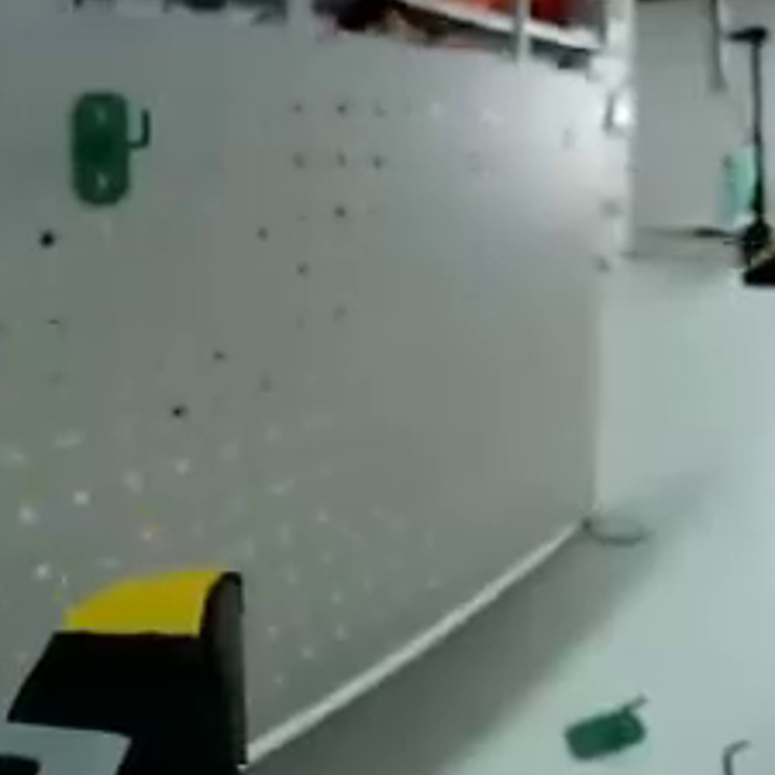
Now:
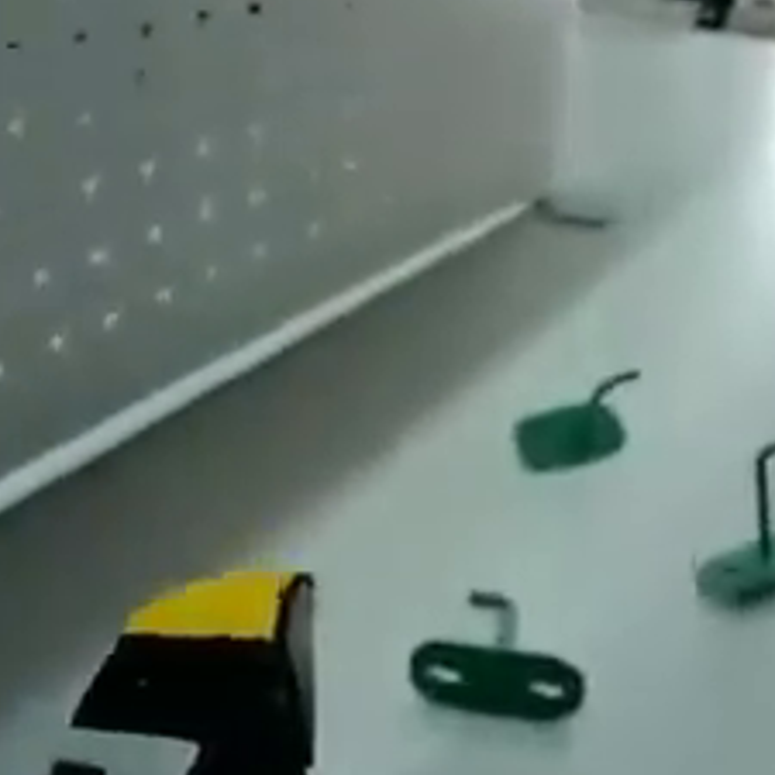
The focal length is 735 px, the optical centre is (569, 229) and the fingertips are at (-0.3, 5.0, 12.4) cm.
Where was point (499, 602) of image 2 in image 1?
out of view
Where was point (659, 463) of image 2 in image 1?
[672, 748]
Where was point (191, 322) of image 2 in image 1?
[281, 683]
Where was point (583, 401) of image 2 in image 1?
[616, 710]
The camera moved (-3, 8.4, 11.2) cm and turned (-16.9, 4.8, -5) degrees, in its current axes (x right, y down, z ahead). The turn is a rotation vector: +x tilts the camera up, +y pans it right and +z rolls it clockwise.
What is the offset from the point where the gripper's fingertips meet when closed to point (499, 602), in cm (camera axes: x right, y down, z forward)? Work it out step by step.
Same point in image 1: out of view, so can't triangulate
Estimated depth ≈ 19.8 cm
Right of the camera ≈ -2.1 cm
Down from the camera ≈ 11.1 cm
Offset = (right, down, depth) − fingertips = (-2.1, 11.1, 19.8) − (-0.3, 5.0, 12.4) = (-1.8, 6.1, 7.4) cm
Is that point where the fingertips would close? no
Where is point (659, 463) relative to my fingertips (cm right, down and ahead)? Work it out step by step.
Same point in image 1: (672, 748)
Lens distortion: too large to triangulate
Estimated depth ≈ 27.1 cm
Right of the camera ≈ 3.5 cm
Down from the camera ≈ 9.0 cm
Offset = (right, down, depth) − fingertips = (3.5, 9.0, 27.1) − (-0.3, 5.0, 12.4) = (3.8, 4.0, 14.7) cm
Is that point where the fingertips would close? no
